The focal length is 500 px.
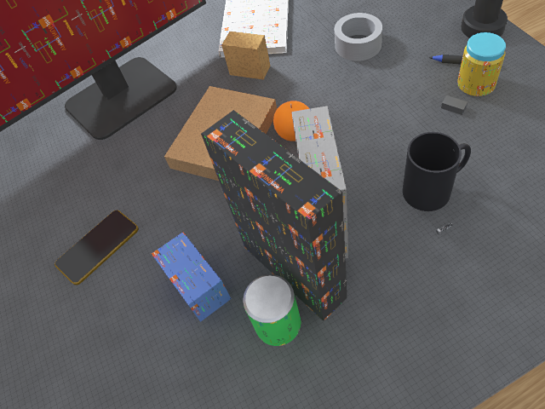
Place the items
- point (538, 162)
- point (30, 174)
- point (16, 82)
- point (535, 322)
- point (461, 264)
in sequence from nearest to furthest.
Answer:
point (535, 322)
point (461, 264)
point (538, 162)
point (16, 82)
point (30, 174)

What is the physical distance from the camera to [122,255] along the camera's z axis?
36.28 inches

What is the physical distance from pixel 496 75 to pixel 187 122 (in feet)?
2.05

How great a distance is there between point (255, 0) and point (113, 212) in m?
0.67

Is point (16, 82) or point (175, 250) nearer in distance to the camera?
point (175, 250)

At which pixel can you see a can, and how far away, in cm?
(272, 309), 70.3 cm

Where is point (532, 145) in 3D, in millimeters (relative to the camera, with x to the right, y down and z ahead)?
(496, -113, 928)

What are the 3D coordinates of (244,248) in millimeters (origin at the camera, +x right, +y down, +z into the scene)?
(-49, 78, 893)

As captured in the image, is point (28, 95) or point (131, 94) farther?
point (131, 94)

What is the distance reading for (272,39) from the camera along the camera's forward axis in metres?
1.18

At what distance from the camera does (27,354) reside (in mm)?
839

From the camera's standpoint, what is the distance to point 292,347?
78.1cm

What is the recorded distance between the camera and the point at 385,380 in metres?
0.73

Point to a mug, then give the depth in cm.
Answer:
[435, 158], 88.1 cm

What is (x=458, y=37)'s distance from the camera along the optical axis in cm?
112.1

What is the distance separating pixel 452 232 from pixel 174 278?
0.47 metres

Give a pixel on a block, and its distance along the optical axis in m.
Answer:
(454,105), 0.990 m

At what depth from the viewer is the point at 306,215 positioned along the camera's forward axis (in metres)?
0.55

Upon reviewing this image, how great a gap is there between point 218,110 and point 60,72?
0.32 meters

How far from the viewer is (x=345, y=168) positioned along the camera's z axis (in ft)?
3.15
